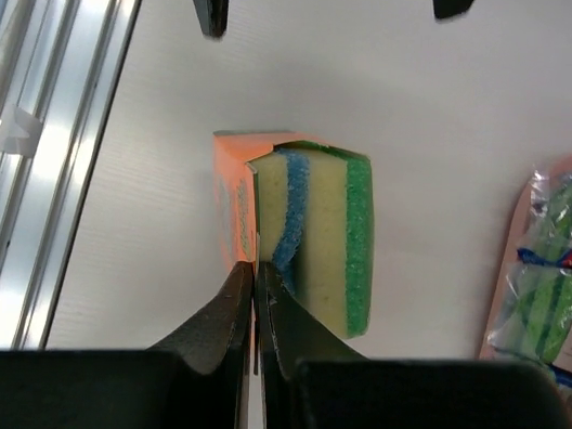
Based on this photo, what's the distance between the surface at [415, 330] and the surface at [504, 254] (inches)? Round it. Number only. 5
Which one's nearer, the surface at [256, 237] or the surface at [155, 161]? surface at [256, 237]
i need the depth for the surface at [436, 219]
Report lengths in inches. Round it. Number only. 16
Camera-wise, the surface at [504, 254] or the surface at [171, 269], which is closer? surface at [171, 269]
What's the straight distance from the surface at [299, 185] over to the surface at [171, 269] (inches)? Round it. Number only. 9
In the actual world, the surface at [436, 219] is how far from the surface at [155, 161] (inches)? Round it. Number only. 10
